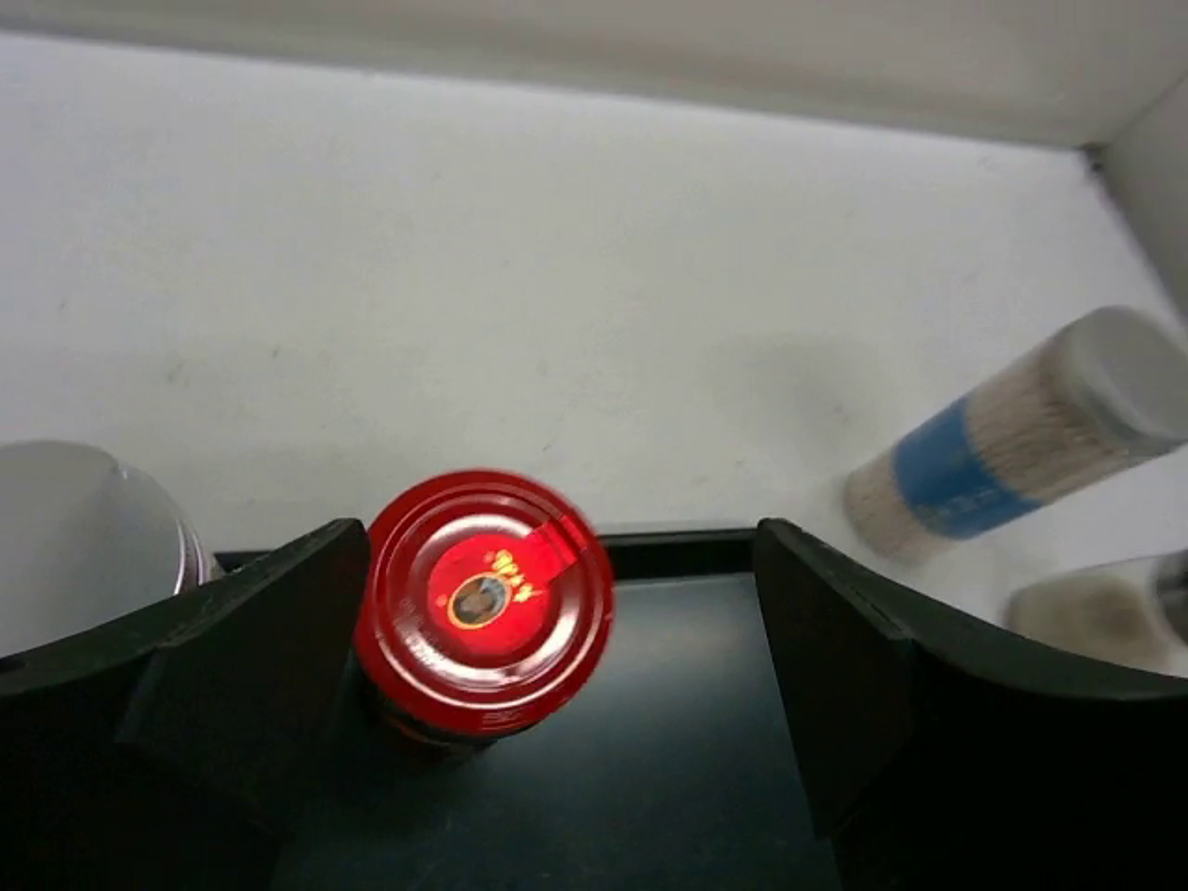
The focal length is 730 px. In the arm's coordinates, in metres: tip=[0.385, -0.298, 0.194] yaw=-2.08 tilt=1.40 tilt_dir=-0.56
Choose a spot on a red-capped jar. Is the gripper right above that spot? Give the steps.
Red-capped jar: at (489, 602)
Spot straight below the gripper: (519, 591)
Gap right in the image ≈ -0.007 m
Gap up in the image ≈ -0.003 m
Image right, in the arm's axes = (cos(yaw), sin(yaw)) = (cos(-2.08), sin(-2.08)) = (-0.487, -0.873)
Image up, in the arm's axes = (-sin(yaw), cos(yaw)) = (0.873, -0.487)
Move = gap right * image right + gap up * image up = -0.007 * (-0.487, -0.873) + (-0.003) * (0.873, -0.487) = (0.001, 0.008) m
Goal = tip + move = (0.385, -0.298) + (0.001, 0.008) = (0.386, -0.290) m
Distance to move = sqrt(0.001^2 + 0.008^2) = 0.008 m
Lined up (within 0.02 m)? 0.008 < 0.02, so yes
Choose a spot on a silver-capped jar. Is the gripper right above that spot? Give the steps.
Silver-capped jar: at (1090, 407)
Spot straight below the gripper: (519, 591)
Gap right in the image ≈ 0.200 m
Gap up in the image ≈ 0.082 m
Image right, in the arm's axes = (cos(yaw), sin(yaw)) = (cos(-2.08), sin(-2.08)) = (-0.487, -0.873)
Image up, in the arm's axes = (-sin(yaw), cos(yaw)) = (0.873, -0.487)
Move = gap right * image right + gap up * image up = 0.200 * (-0.487, -0.873) + 0.082 * (0.873, -0.487) = (-0.026, -0.215) m
Goal = tip + move = (0.385, -0.298) + (-0.026, -0.215) = (0.359, -0.513) m
Distance to move = sqrt((-0.026)^2 + (-0.215)^2) = 0.217 m
Lined up (within 0.02 m)? 0.217 >= 0.02, so no
